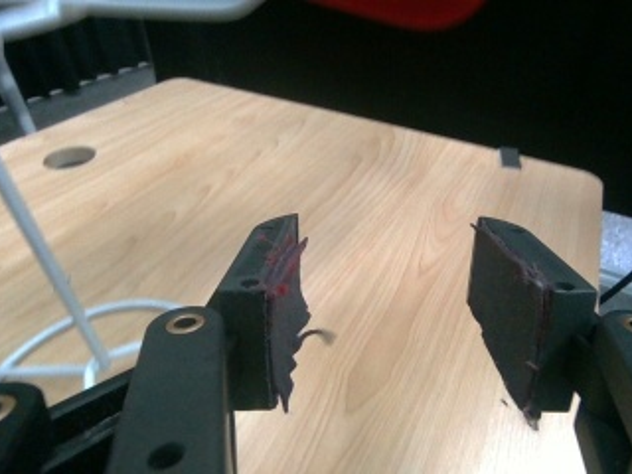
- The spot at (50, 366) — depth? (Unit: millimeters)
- 267 mm
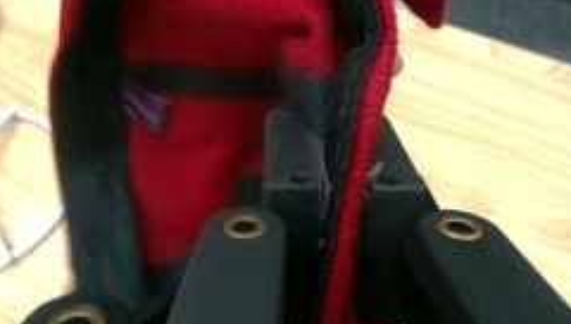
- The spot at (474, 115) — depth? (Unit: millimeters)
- 397 mm
